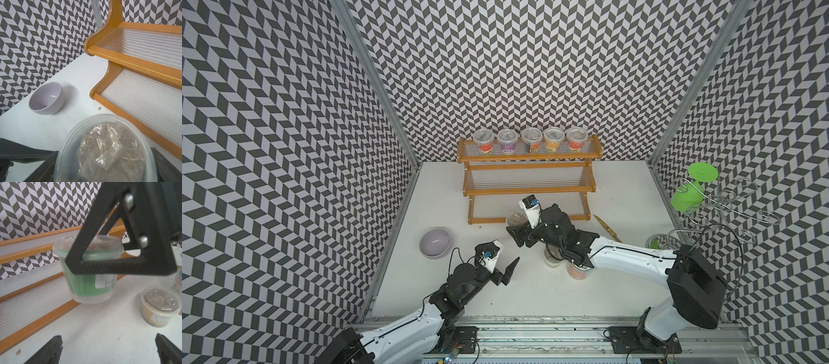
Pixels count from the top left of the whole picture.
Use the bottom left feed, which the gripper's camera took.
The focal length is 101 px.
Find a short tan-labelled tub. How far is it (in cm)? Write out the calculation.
Pixel: (160, 306)
Endpoints: (143, 319), (172, 290)
Size in the image = √((172 − 143)² + (319 − 290)²) = 41 px
Actual size ≈ 8.8 cm
Depth = focal length × actual size ÷ size in the image = 101 × 8.8 ÷ 41 = 21.7 cm
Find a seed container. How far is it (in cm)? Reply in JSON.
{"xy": [89, 284], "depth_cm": 11.5}
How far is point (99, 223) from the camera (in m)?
0.071
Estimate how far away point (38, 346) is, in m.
0.211
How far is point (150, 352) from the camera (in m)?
0.192
